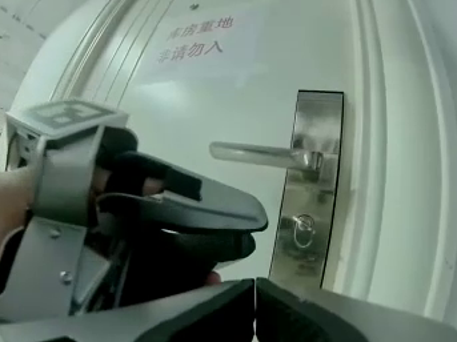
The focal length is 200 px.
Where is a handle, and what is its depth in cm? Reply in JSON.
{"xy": [289, 159], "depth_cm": 21.1}
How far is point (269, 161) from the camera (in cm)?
22.4
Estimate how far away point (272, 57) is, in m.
0.33
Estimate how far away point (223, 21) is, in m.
0.39
